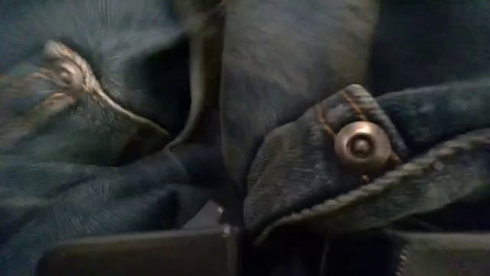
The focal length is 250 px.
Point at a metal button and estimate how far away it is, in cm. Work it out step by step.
Location: (363, 145)
Edges: (351, 168), (374, 123)
Size in the image = √((374 − 351)² + (168 − 123)²) = 51 px
True size ≈ 1.3 cm
Depth = focal length × true size / size in the image = 250 × 1.3 / 51 = 6.4 cm
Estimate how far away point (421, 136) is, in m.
0.061
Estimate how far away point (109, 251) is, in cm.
3.6
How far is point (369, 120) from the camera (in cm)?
6.4
